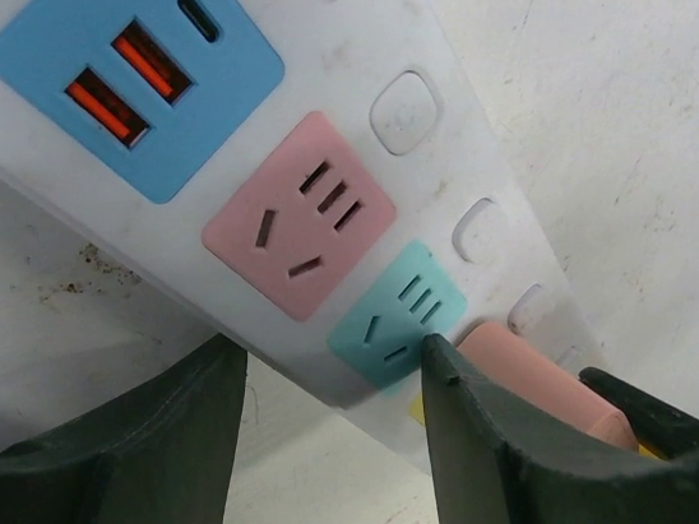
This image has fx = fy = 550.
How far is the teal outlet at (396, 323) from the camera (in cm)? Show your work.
Real size ~ 3.3 cm
Edges: (356, 370), (443, 270)
Size in pixels = sqrt((443 - 356)**2 + (370 - 270)**2) = 133 px
Distance from the camera = focal length * real size / size in pixels = 550 * 3.3 / 133 = 13.6 cm
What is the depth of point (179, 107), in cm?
8.9
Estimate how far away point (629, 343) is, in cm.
29.1
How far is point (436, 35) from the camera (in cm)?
11.1
